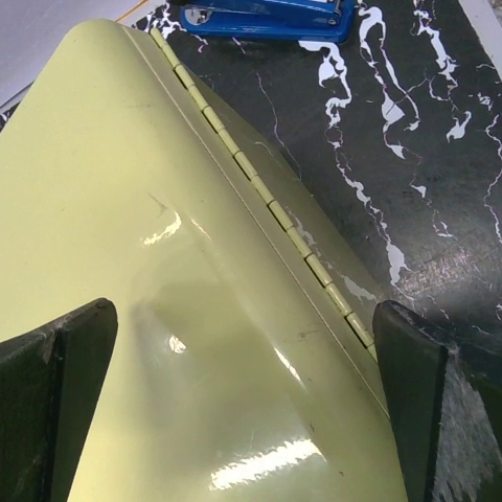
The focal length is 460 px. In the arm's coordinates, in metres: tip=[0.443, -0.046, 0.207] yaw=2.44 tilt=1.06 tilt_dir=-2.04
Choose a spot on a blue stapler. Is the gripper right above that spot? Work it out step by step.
Blue stapler: at (299, 21)
Going straight down, the gripper lands at: (241, 309)
Gap right in the picture ≈ -0.029 m, after correcting for the viewing angle (in raw pixels, the point is right of the landing spot)
Gap up in the picture ≈ 0.225 m
Picture right, in the arm's axes = (cos(yaw), sin(yaw)) = (cos(2.44), sin(2.44)) = (-0.764, 0.645)
Picture up, in the arm's axes = (-sin(yaw), cos(yaw)) = (-0.645, -0.764)
Move = gap right × picture right + gap up × picture up = -0.029 × (-0.764, 0.645) + 0.225 × (-0.645, -0.764) = (-0.123, -0.191) m
Goal = tip + move = (0.443, -0.046) + (-0.123, -0.191) = (0.320, -0.237) m
Length of the move = √((-0.123)² + (-0.191)²) = 0.227 m
Lined up (within 0.02 m)? 0.227 ≥ 0.02, so no
